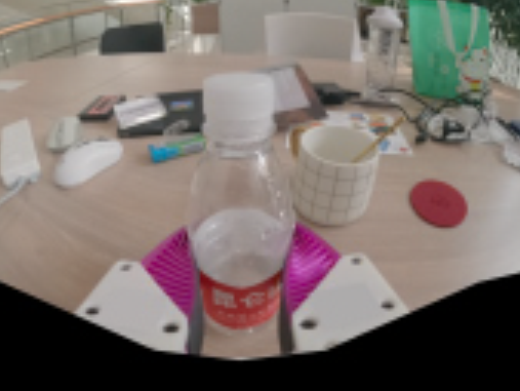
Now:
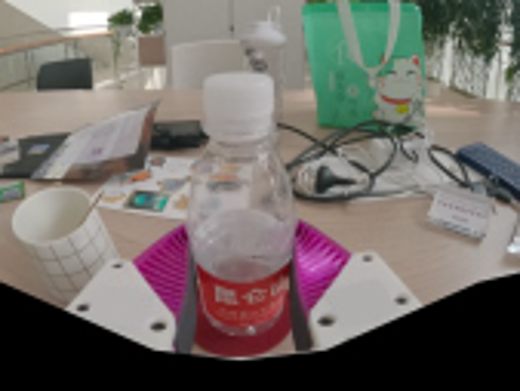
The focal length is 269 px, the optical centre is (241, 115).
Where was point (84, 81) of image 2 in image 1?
[156, 45]
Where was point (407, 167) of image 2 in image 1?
[485, 128]
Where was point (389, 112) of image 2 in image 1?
[467, 88]
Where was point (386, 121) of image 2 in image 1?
[465, 94]
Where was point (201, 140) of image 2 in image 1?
[345, 98]
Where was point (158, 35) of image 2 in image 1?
[212, 4]
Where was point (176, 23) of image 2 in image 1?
out of view
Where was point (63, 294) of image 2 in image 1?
[346, 213]
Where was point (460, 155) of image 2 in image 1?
[512, 126]
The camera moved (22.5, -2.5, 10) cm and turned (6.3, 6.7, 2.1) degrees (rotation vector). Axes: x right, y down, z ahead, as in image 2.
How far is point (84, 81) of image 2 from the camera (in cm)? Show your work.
Same point in image 1: (156, 45)
Lens distortion: too large to triangulate
Depth: about 136.7 cm
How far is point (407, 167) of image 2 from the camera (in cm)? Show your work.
Same point in image 1: (485, 128)
Lens distortion: too large to triangulate
Depth: about 33.7 cm
